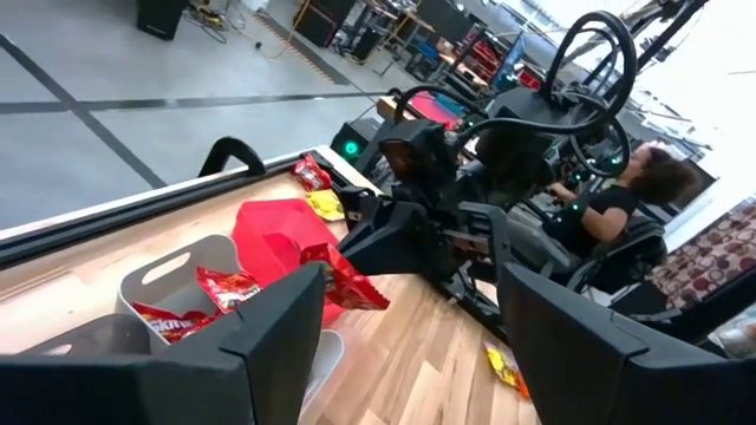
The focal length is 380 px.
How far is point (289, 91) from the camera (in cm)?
356.9
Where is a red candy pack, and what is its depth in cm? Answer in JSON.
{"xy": [315, 178], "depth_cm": 77.1}
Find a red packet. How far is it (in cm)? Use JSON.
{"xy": [229, 289], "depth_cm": 40.3}
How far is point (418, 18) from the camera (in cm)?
491.9
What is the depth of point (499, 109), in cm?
32.4
